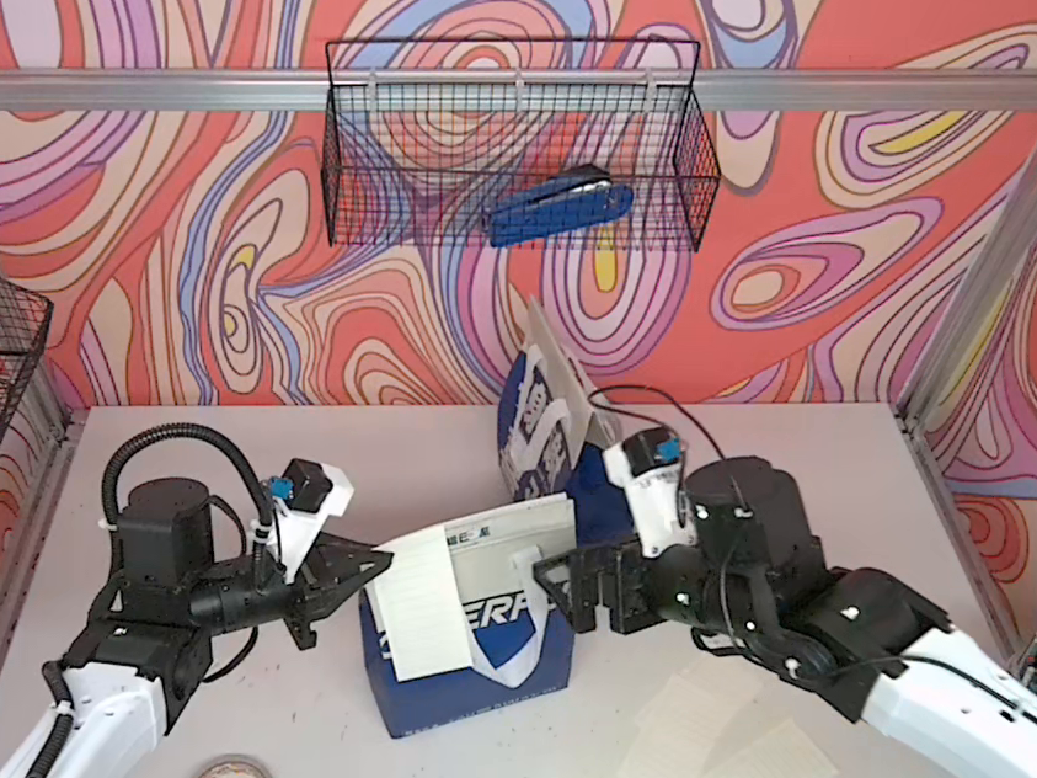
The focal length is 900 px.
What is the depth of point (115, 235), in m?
1.059
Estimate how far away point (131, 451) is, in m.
0.587
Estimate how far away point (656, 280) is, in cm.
112.1
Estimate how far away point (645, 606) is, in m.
0.670
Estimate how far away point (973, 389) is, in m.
1.140
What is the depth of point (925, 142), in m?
0.977
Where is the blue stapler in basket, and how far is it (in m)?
(576, 200), 0.910 m
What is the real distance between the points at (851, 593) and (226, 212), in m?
0.797
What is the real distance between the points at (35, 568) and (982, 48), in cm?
117.2
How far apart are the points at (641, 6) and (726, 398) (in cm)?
54.3
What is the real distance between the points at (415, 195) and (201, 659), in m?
0.612
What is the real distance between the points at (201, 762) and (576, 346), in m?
0.690
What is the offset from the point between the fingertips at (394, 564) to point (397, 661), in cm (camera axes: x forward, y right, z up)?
4.1, 0.1, -9.0
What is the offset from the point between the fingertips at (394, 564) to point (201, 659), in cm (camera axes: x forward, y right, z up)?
-12.6, -13.1, -5.9
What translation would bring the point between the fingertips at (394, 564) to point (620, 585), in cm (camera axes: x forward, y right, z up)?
-11.1, 17.2, -0.7
